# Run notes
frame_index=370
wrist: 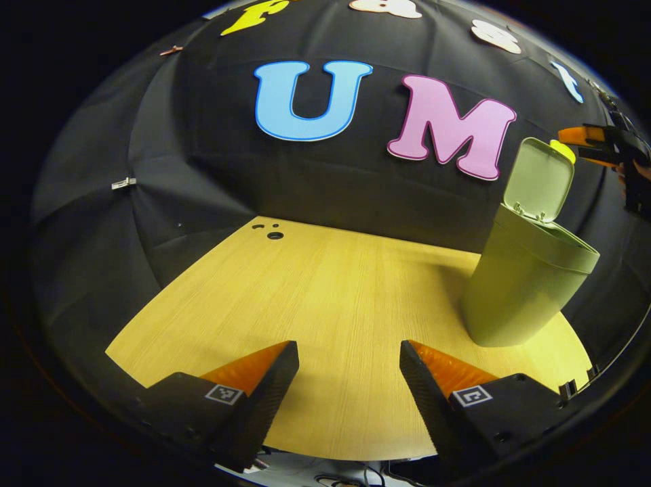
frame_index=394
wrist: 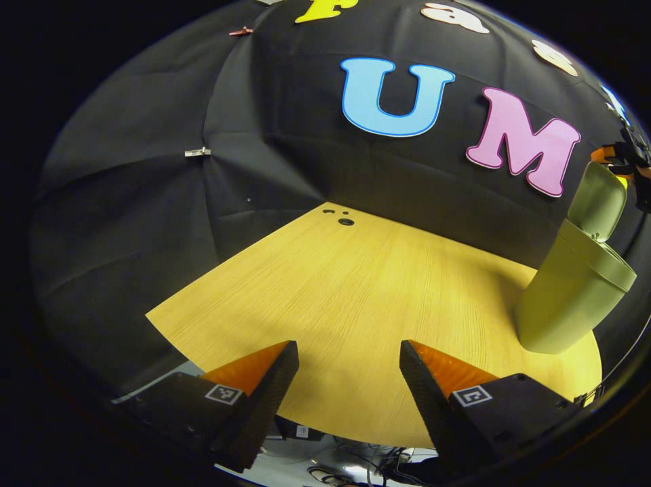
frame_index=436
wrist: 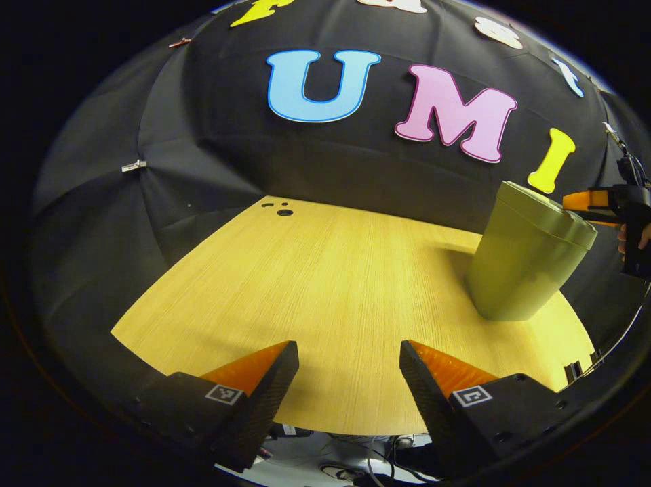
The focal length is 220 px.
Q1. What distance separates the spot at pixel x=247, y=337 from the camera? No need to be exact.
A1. 30 cm

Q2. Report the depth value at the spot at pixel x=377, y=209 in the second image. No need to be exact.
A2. 75 cm

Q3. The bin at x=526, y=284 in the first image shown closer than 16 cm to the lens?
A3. No

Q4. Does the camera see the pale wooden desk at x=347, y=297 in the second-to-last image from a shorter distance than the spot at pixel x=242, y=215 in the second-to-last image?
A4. Yes

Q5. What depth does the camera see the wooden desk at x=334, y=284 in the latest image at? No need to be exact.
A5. 43 cm

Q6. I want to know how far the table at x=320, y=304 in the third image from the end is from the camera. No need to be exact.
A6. 44 cm

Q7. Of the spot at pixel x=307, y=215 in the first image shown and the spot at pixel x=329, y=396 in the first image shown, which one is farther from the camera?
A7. The spot at pixel x=307, y=215 in the first image shown

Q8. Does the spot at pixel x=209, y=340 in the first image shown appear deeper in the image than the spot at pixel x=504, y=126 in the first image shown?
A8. No

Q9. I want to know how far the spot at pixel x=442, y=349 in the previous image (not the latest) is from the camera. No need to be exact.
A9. 30 cm

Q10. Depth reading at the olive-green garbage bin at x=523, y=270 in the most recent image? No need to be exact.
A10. 25 cm

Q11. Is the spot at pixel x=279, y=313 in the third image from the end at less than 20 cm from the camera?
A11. No

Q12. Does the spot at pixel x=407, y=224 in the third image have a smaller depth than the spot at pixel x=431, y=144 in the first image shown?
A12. No

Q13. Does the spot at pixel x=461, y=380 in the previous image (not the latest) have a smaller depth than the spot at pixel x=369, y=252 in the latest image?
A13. Yes

